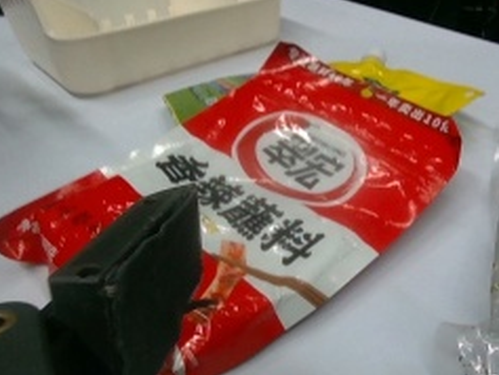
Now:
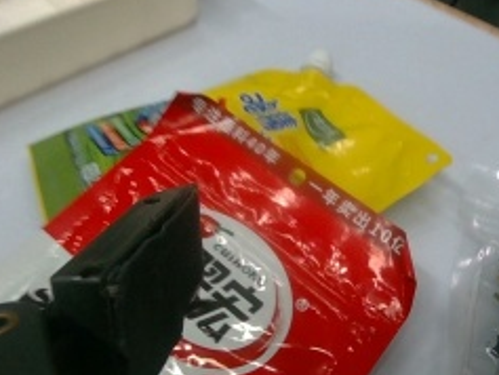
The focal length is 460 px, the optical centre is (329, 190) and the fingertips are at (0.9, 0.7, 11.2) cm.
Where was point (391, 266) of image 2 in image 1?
[442, 140]
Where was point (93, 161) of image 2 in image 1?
[212, 95]
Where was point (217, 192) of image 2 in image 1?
[307, 104]
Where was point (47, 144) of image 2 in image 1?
[177, 93]
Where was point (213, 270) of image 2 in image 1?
[306, 148]
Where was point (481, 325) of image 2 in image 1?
out of view
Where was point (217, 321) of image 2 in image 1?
[310, 177]
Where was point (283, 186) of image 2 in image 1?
[356, 98]
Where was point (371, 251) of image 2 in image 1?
[427, 132]
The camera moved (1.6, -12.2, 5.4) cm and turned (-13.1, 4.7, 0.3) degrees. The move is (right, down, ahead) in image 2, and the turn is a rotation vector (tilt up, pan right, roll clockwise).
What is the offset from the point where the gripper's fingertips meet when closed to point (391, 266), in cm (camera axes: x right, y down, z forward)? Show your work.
Match in image 1: (442, 140)
Lens distortion: small
Without the rotation = (442, 140) rotated by (13.1, -4.7, -0.3) degrees = (407, 30)
Shift in y = 30 - 266 = -236 px
Pixels from centre = 30 - 190 = -160 px
Depth = (focal length * move down - pixels from centre * move ahead) / shift = (460 * (-12.2) - (-160) * 5.4) / (-236) = (-5612 - (-864)) / (-236) = -4748 / (-236) = 20.1 cm
Right of the camera = (x - centre x) * depth / focal length = (391 - 329) * 20.1 / 460 = 2.7 cm
Down from the camera = (y - centre y) * depth / focal length = (266 - 190) * 20.1 / 460 = 3.3 cm
Offset = (right, down, depth) - fingertips = (2.7, 3.3, 20.1) - (0.9, 0.7, 11.2) = (1.8, 2.6, 8.9) cm
Is that point where the fingertips would close? no
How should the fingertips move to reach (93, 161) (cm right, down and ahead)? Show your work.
Match in image 1: (212, 95)
Lens distortion: small
Without the rotation = (212, 95) rotated by (13.1, -4.7, -0.3) degrees = (159, -26)
Shift in y = -26 - 161 = -187 px
Pixels from centre = -26 - 190 = -216 px
Depth = (focal length * move down - pixels from centre * move ahead) / shift = (460 * (-12.2) - (-216) * 5.4) / (-187) = (-5612 - (-1166.4)) / (-187) = -4445.6 / (-187) = 23.8 cm
Right of the camera = (x - centre x) * depth / focal length = (93 - 329) * 23.8 / 460 = -12.2 cm
Down from the camera = (y - centre y) * depth / focal length = (161 - 190) * 23.8 / 460 = -1.5 cm
Offset = (right, down, depth) - fingertips = (-12.2, -1.5, 23.8) - (0.9, 0.7, 11.2) = (-13.1, -2.2, 12.6) cm
Is that point where the fingertips would close? no
